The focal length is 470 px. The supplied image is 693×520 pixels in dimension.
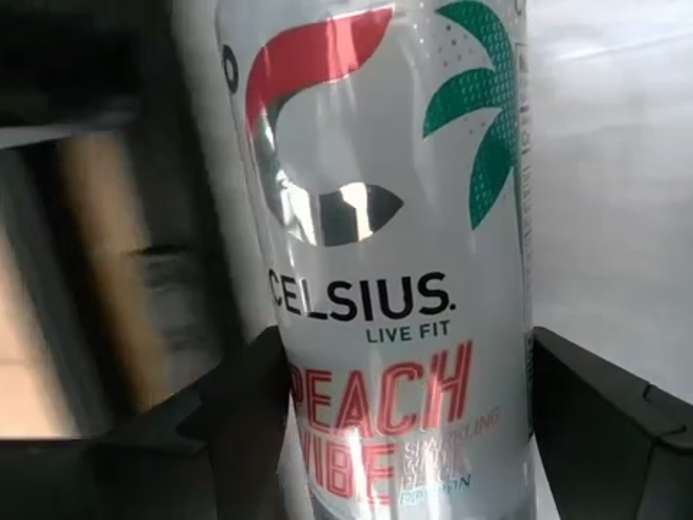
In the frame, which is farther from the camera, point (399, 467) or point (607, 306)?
point (607, 306)

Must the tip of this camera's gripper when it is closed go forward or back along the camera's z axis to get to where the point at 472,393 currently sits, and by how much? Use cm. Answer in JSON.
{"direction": "back", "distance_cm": 3.1}

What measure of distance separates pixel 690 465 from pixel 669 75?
0.301 ft

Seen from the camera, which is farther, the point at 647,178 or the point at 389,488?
the point at 647,178

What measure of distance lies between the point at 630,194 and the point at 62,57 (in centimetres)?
13.2

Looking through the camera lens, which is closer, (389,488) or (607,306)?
(389,488)

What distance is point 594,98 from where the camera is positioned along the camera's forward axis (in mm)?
112

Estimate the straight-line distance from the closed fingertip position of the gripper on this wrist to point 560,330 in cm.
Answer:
5.4

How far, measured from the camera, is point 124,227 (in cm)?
14.1

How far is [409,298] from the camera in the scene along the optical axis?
0.073 metres

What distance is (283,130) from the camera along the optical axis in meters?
0.071

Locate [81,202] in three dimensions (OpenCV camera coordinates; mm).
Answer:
(-80, -17, 142)

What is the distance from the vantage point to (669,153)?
0.110 m

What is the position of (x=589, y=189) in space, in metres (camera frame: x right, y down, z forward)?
(0.062, -0.018, 0.118)

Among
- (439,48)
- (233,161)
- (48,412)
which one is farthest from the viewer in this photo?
(48,412)

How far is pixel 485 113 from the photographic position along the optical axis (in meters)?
0.070

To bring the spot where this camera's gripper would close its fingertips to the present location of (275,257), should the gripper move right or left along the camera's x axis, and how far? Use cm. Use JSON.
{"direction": "left", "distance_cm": 2.4}

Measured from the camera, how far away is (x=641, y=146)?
0.112 m

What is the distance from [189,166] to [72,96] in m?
0.033

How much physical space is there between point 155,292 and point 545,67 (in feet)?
0.407

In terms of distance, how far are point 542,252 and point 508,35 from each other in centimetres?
7.1

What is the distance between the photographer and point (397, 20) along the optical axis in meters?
0.064

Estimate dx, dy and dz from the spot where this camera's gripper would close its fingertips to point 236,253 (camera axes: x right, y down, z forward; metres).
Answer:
(-0.046, -0.022, 0.039)

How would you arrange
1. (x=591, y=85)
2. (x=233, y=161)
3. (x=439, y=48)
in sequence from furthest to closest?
(x=233, y=161) → (x=591, y=85) → (x=439, y=48)

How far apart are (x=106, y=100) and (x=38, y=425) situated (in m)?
0.171

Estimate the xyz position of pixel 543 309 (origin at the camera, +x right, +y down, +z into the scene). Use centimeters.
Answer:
(5.6, 1.4, 13.1)

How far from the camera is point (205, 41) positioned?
13.4cm
